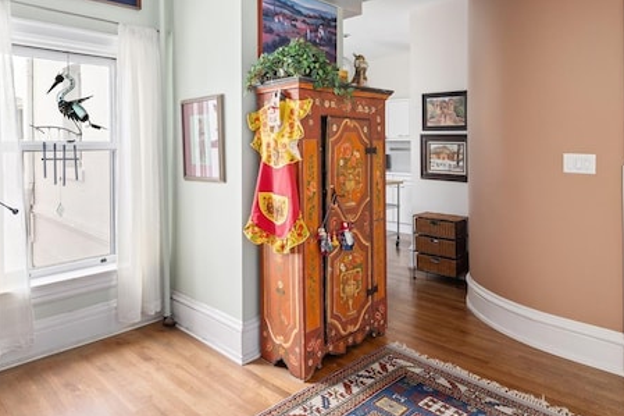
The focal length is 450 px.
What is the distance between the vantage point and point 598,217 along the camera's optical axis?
2.93 meters

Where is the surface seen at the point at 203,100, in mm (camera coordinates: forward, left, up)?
(3081, 770, 759)

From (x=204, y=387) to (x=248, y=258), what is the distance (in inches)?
31.9

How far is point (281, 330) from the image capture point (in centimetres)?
284

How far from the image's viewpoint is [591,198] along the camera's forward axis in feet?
9.68

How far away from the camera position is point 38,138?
2.98 metres

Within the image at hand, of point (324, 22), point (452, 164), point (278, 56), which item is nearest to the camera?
point (278, 56)

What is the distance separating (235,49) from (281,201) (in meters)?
1.04

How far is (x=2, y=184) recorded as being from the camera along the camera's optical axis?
262 centimetres

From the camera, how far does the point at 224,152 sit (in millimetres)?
2968

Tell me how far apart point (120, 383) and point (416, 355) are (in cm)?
187

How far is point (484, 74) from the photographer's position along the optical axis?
11.7 feet

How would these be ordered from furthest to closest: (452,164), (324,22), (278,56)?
(452,164) > (324,22) > (278,56)

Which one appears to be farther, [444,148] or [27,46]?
[444,148]

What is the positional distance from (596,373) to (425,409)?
121cm

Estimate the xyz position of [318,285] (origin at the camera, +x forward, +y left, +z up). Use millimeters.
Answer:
(2806, -36, -477)

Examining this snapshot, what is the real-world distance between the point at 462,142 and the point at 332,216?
9.32ft

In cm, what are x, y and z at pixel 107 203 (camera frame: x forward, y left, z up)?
(340, 160, 3)

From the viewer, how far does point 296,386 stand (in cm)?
268

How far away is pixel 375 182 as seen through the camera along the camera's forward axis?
3.15 metres

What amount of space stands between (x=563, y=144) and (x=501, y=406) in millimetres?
1709

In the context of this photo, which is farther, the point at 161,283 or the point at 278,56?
the point at 161,283

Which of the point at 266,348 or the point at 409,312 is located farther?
the point at 409,312
